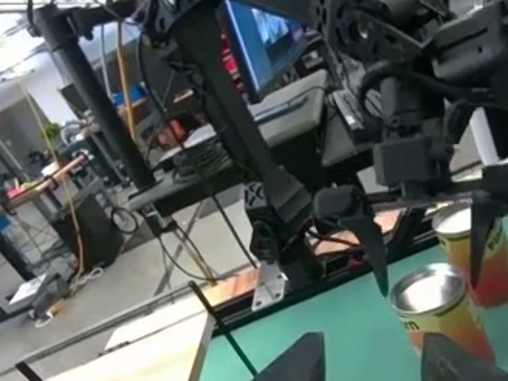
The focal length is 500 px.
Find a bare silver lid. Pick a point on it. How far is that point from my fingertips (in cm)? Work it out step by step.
Where the fingertips would meet: pixel (374, 354), depth: about 11.0 cm
Bare silver lid: pixel (428, 290), depth: about 43.5 cm
Forward = object depth - fingertip depth = 43.5 - 11.0 = 32.5 cm
Right of the fingertips: about 7.6 cm
Down from the fingertips: about 0.2 cm
Straight-line distance = sqrt(forward^2 + right^2 + down^2) = sqrt(32.5^2 + 7.6^2 + 0.2^2) = 33.4 cm
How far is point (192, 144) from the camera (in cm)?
114.5
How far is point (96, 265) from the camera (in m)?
4.328
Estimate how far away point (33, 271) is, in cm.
435.9
